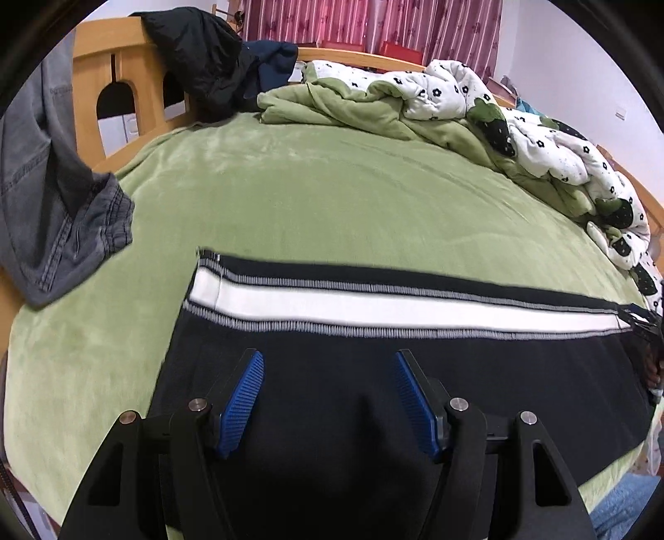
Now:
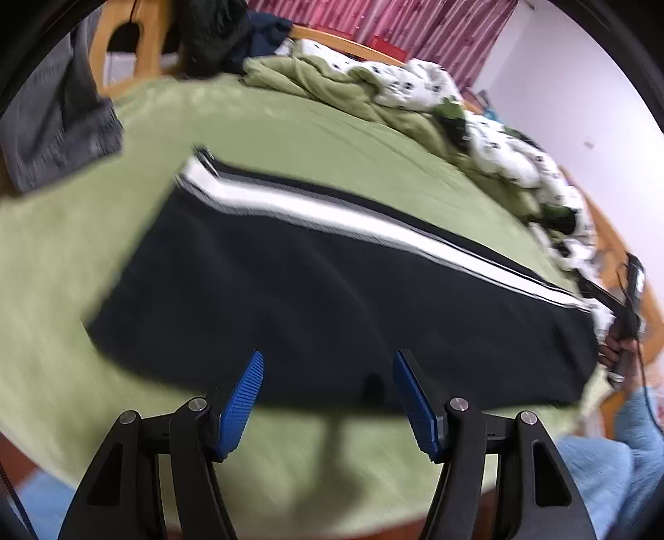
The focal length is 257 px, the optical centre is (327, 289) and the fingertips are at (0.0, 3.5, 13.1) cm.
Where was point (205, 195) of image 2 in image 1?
[218, 315]
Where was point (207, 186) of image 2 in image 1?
[220, 302]
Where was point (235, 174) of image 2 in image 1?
[252, 276]
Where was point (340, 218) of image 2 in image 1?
[377, 315]
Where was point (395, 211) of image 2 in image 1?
[449, 280]
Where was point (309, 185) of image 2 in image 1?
[342, 269]
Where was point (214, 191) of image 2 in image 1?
[229, 305]
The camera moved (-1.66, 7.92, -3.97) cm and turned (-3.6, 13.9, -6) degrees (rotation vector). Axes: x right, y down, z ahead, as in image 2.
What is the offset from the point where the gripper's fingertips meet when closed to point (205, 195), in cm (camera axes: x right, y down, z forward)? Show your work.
Same point in image 1: (218, 315)
Lens distortion: too large to triangulate
Depth ≈ 19.8 cm
Right of the camera ≈ -10.9 cm
Down from the camera ≈ -8.3 cm
Offset = (right, down, depth) - fingertips = (-10.9, -8.3, 19.8) - (0.0, 3.5, 13.1) = (-10.9, -11.8, 6.7) cm
If I closed now, would that point be between the fingertips? no
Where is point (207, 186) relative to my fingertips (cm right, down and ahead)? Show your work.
Same point in image 1: (220, 302)
Lens distortion: too large to triangulate
Depth ≈ 20.3 cm
Right of the camera ≈ -11.0 cm
Down from the camera ≈ -9.4 cm
Offset = (right, down, depth) - fingertips = (-11.0, -9.4, 20.3) - (0.0, 3.5, 13.1) = (-11.0, -12.9, 7.2) cm
If I closed now, would that point be between the fingertips? no
